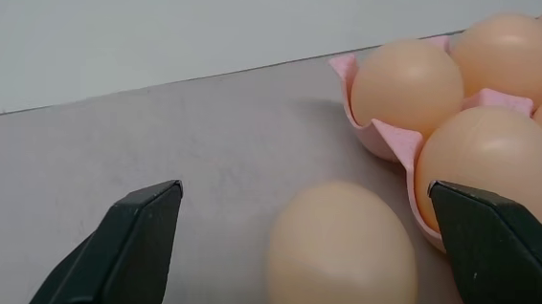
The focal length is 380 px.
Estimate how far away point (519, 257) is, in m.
0.066
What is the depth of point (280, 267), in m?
0.102
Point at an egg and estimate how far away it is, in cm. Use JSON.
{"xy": [343, 268], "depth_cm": 9.0}
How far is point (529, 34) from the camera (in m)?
0.134
